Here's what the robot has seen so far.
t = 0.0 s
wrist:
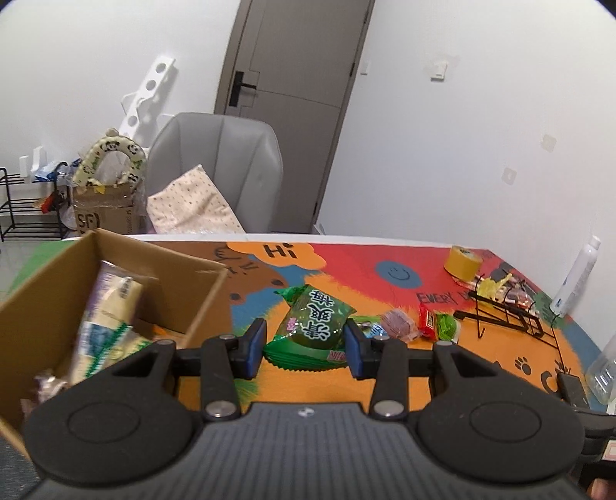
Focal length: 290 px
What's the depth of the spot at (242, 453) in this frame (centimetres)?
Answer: 4.5 centimetres
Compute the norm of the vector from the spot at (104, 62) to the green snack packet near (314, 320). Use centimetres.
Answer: 192.8 centimetres
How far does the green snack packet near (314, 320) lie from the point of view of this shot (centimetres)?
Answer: 14.1 centimetres
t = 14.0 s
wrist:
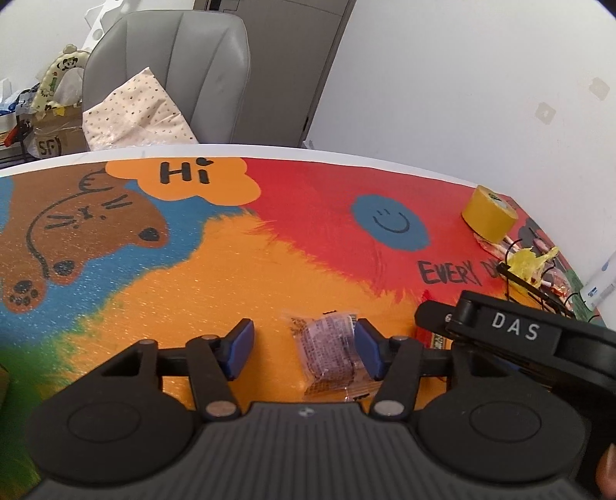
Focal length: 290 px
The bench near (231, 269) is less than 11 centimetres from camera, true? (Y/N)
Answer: N
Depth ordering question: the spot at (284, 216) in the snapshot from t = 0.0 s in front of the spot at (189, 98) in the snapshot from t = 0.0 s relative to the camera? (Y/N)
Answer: N
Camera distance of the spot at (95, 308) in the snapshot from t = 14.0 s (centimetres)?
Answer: 14.1 centimetres
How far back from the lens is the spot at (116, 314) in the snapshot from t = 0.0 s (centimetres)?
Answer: 20.5 centimetres
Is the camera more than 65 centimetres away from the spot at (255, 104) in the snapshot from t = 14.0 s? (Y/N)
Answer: Y
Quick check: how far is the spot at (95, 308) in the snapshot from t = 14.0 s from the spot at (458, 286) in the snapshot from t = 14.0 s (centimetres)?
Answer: 30.3 centimetres
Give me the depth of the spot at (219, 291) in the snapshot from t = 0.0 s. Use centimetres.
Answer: 20.7 centimetres
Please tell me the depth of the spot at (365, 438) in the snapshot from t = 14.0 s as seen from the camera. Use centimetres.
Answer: 4.9 centimetres
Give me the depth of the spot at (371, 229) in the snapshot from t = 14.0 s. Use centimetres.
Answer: 27.5 centimetres
